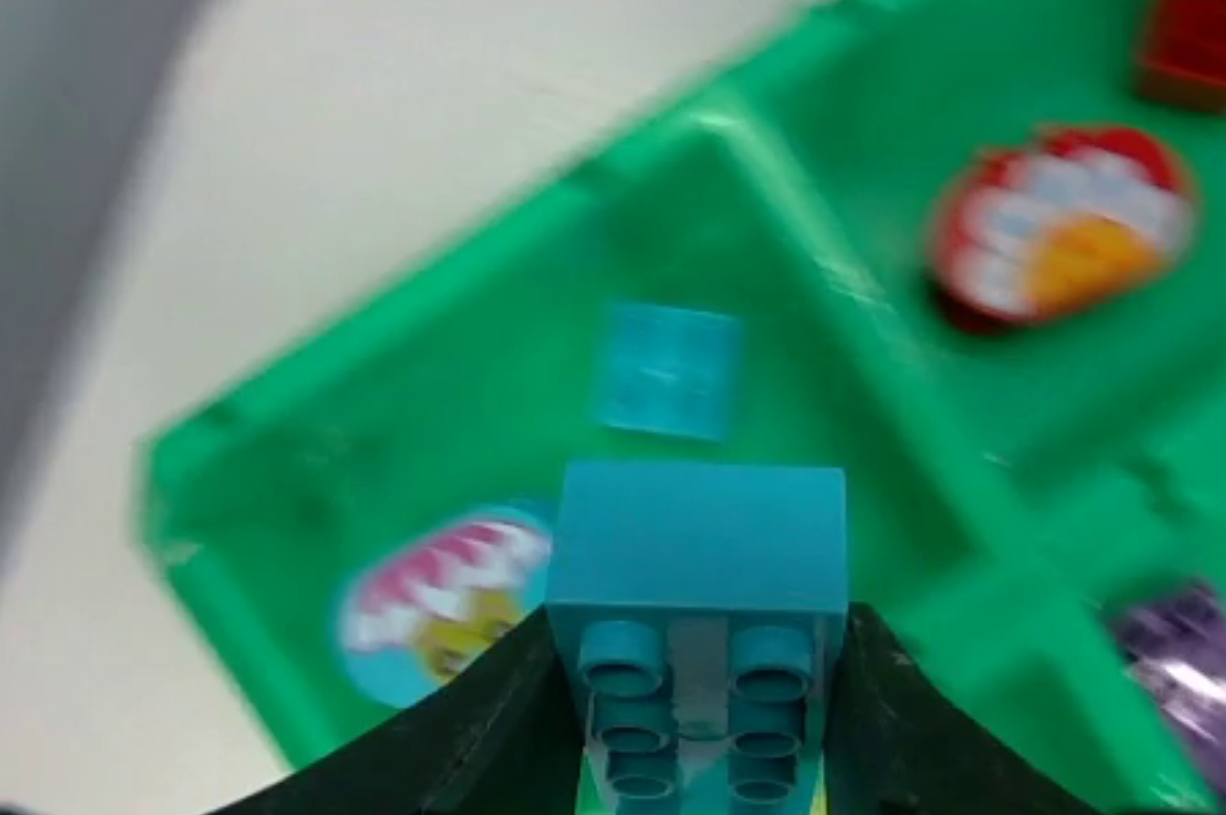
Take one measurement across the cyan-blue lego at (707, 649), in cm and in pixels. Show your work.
Actual size ≈ 3.1 cm
Edges: (557, 643), (839, 655)
Size in pixels = √((839 - 557)² + (655 - 643)²) = 282 px
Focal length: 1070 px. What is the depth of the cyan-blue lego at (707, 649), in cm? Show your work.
Depth = focal length · actual size / size in pixels = 1070 · 3.1 / 282 = 11.8 cm
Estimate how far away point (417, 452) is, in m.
0.29
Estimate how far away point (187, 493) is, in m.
0.22
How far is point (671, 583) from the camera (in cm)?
11.0
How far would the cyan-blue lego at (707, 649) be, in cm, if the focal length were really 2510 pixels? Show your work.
Depth = focal length · actual size / size in pixels = 2510 · 3.1 / 282 = 27.6 cm
